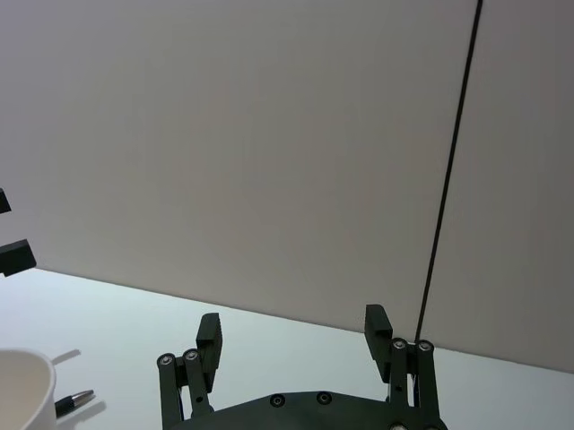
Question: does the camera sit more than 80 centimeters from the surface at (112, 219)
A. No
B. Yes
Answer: A

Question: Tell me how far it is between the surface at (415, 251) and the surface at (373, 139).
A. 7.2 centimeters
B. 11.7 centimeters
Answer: B

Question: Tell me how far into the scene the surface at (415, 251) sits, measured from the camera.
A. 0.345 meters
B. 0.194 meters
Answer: A

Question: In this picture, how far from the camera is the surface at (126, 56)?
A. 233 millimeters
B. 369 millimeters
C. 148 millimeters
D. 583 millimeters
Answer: B

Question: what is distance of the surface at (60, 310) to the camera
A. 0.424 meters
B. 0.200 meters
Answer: A

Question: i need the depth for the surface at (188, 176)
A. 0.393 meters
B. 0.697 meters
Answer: A

